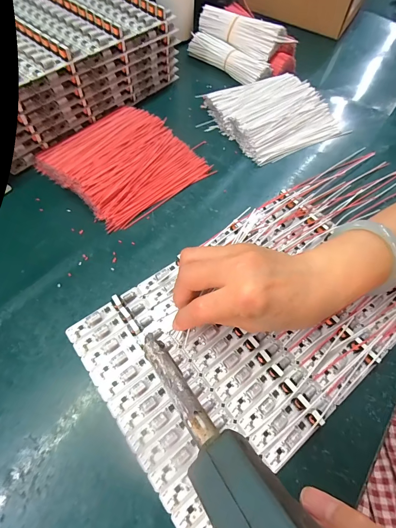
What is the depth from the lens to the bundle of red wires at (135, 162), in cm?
35.1
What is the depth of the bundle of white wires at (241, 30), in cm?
45.5
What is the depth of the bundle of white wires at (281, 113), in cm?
40.7
